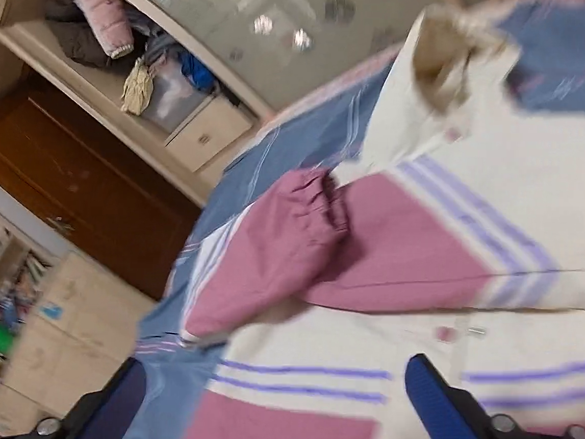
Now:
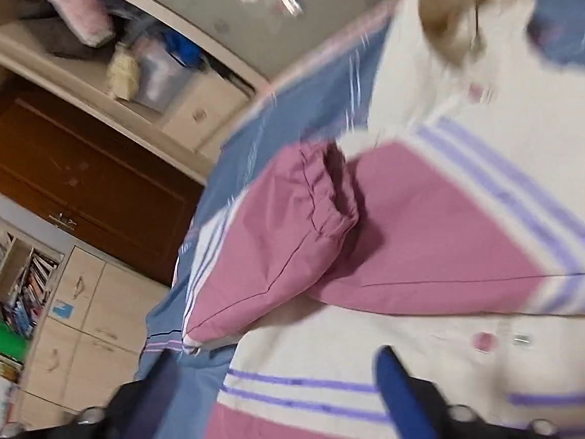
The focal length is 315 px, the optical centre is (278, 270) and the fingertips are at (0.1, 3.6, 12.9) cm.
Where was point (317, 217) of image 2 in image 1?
[311, 229]
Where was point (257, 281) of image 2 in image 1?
[256, 282]
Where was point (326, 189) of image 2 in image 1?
[320, 207]
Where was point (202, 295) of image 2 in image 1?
[203, 295]
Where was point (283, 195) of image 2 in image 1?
[283, 211]
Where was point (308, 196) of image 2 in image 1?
[305, 212]
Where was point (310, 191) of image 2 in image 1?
[307, 208]
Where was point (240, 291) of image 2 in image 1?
[239, 290]
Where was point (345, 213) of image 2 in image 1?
[335, 226]
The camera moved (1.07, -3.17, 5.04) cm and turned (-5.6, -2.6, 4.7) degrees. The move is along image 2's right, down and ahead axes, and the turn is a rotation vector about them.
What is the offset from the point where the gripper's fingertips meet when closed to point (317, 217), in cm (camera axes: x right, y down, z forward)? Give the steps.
In image 1: (311, 229)
Lens distortion: small
With the camera's turn undone = (311, 229) rotated by (5.6, 2.6, -4.7) degrees = (321, 194)
Disparity in y = 194 − 217 = -23 px
Pixels from centre = 194 − 270 = -76 px
Depth = (focal length × move down − pixels from centre × move ahead) ÷ disparity = (315 × (-3.17) − (-76) × 5.04) ÷ (-23) = (-998.55 − (-383.04)) ÷ (-23) = -615.51 ÷ (-23) = 26.8 cm
Right of the camera = (x − centre x) × depth ÷ focal length = (317 − 278) × 26.8 ÷ 315 = 3.3 cm
Down from the camera = (y − centre y) × depth ÷ focal length = (217 − 270) × 26.8 ÷ 315 = -4.5 cm
Offset = (right, down, depth) − fingertips = (3.3, -4.5, 26.8) − (0.1, 3.6, 12.9) = (3.2, -8.1, 13.9) cm
If I closed now, would that point be between the fingertips? no
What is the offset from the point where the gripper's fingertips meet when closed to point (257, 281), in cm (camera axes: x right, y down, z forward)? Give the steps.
In image 1: (256, 282)
Lens distortion: small
With the camera's turn undone = (256, 282) rotated by (5.6, 2.6, -4.7) degrees = (270, 252)
Disparity in y = 252 − 281 = -29 px
Pixels from centre = 252 − 270 = -18 px
Depth = (focal length × move down − pixels from centre × move ahead) ÷ disparity = (315 × (-3.17) − (-18) × 5.04) ÷ (-29) = (-998.55 − (-90.72)) ÷ (-29) = -907.83 ÷ (-29) = 31.3 cm
Right of the camera = (x − centre x) × depth ÷ focal length = (257 − 278) × 31.3 ÷ 315 = -2.1 cm
Down from the camera = (y − centre y) × depth ÷ focal length = (281 − 270) × 31.3 ÷ 315 = 1.1 cm
Offset = (right, down, depth) − fingertips = (-2.1, 1.1, 31.3) − (0.1, 3.6, 12.9) = (-2.2, -2.5, 18.4) cm
If I closed now, would that point be between the fingertips? no
